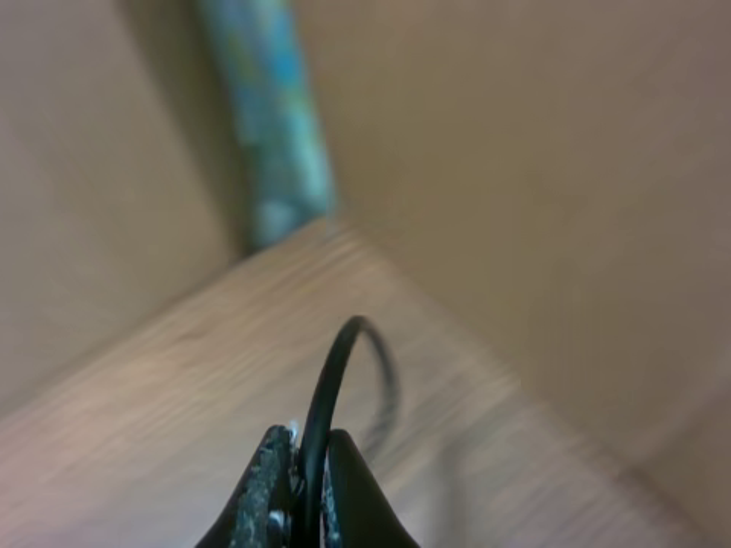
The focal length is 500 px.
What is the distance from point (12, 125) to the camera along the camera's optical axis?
194 millimetres

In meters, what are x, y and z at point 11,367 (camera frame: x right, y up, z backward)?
(-0.198, -0.052, -0.258)

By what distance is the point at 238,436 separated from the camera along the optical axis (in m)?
0.25

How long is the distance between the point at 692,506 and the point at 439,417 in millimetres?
103

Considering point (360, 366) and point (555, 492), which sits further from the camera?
point (360, 366)

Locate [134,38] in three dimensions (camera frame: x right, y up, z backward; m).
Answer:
(-0.102, 0.104, -0.209)

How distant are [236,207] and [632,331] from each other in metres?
0.22

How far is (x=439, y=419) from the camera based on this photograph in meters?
0.24

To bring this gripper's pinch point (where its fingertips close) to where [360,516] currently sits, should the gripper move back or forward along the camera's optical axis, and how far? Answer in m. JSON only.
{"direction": "back", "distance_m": 0.033}

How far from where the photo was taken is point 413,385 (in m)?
0.25

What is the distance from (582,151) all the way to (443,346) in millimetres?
141

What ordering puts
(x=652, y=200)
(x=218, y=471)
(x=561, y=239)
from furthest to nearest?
(x=218, y=471) → (x=561, y=239) → (x=652, y=200)

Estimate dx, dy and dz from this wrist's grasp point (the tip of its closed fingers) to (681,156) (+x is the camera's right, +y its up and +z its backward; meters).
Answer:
(0.084, 0.063, -0.030)

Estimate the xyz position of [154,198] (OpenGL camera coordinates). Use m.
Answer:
(-0.114, 0.041, -0.258)

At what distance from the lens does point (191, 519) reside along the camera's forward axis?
223 mm

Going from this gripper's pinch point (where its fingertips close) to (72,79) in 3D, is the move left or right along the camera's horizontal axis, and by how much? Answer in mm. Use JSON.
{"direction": "left", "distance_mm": 116}

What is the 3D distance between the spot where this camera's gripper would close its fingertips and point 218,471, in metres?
0.17

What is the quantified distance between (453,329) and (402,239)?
0.06 metres

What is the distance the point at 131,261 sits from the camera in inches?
10.64

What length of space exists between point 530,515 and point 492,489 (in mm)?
17

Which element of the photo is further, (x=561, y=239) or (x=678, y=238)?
(x=561, y=239)

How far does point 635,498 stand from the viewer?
0.21 meters

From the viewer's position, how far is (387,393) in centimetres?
25.3

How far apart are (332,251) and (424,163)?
0.11m

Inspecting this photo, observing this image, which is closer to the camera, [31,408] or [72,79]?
[72,79]

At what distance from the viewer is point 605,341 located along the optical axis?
189 mm

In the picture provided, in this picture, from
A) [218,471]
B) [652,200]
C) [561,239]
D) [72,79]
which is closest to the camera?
[652,200]
